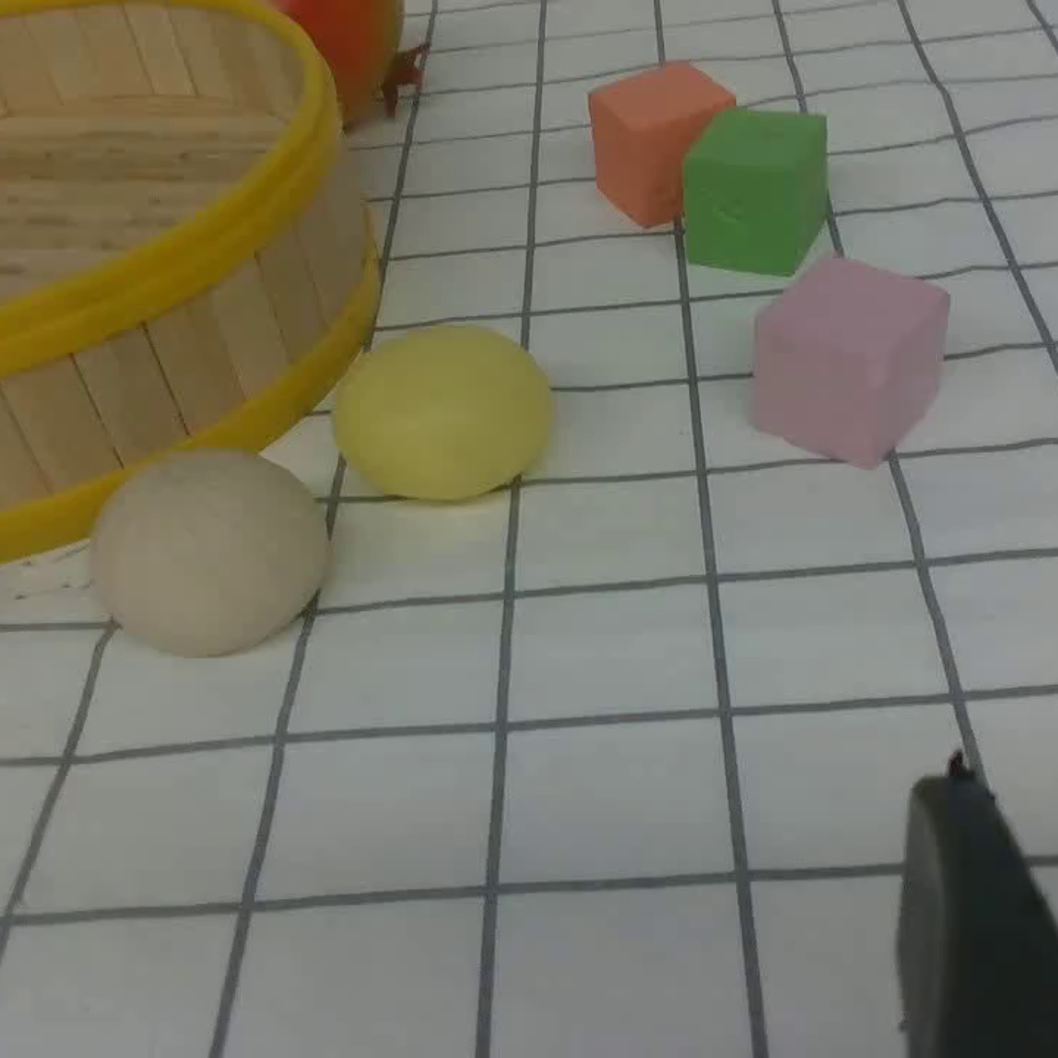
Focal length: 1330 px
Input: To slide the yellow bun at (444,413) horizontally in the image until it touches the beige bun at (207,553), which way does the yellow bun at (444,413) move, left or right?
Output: left
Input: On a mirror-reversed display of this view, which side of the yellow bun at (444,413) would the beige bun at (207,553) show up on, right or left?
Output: right
